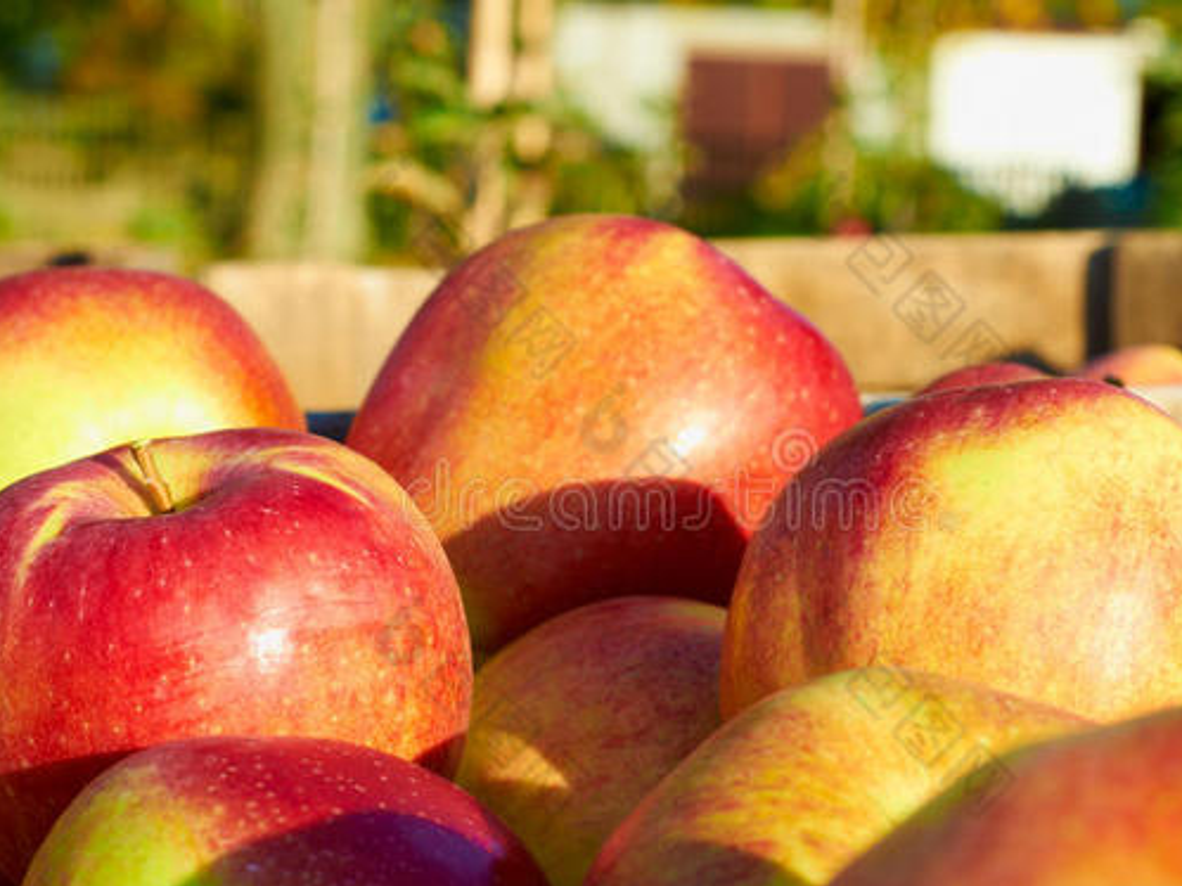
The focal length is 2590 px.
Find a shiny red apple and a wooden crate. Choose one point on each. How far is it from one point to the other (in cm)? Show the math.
Shiny red apple: at (268, 846), depth ≈ 32.6 cm
Wooden crate: at (844, 299), depth ≈ 80.4 cm
Gap in the image plane ≈ 14.5 cm
Depth gap = 80.4 - 32.6 = 47.8 cm
Total distance = √(gap in the image plane² + depth gap²) = √(14.5² + 47.8²) = 50.0 cm
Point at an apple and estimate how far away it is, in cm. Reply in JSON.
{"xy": [1015, 560], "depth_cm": 36.2}
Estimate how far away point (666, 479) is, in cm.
46.7
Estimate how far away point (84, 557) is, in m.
0.366
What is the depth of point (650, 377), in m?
0.473
